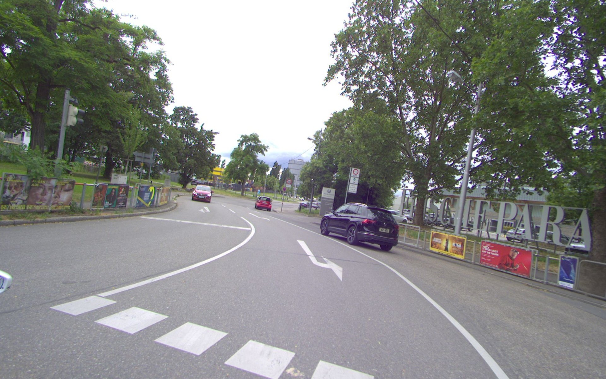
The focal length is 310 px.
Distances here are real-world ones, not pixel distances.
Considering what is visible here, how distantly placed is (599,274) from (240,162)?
62.6 m

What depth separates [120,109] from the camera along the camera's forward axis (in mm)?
13849

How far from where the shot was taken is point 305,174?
36.0m

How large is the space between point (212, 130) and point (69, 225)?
39.3 metres

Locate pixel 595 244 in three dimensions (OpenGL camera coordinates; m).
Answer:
(12.30, -1.88, -13.18)

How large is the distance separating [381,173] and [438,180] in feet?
15.6

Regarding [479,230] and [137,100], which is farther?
[137,100]

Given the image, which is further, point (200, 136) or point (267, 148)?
point (267, 148)

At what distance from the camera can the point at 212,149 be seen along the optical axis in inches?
1942

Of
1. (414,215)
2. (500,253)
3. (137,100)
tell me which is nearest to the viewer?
(500,253)

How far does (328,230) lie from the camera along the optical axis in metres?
14.2

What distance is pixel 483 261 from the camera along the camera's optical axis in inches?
467

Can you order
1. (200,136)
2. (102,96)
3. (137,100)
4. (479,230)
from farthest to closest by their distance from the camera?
(200,136) → (137,100) → (479,230) → (102,96)

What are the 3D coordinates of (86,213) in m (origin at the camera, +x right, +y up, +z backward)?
(-6.77, -0.46, -9.69)

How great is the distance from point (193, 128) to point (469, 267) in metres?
43.0

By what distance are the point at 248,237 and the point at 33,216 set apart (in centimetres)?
568

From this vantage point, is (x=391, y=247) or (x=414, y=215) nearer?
(x=391, y=247)

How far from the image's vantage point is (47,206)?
28.2 feet

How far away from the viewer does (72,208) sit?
9321 millimetres

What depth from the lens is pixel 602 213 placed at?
13028 millimetres

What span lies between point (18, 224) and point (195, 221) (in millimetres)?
5723

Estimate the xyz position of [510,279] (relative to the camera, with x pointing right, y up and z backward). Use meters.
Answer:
(6.87, -2.62, -10.38)

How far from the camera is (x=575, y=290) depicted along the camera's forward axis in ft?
30.0
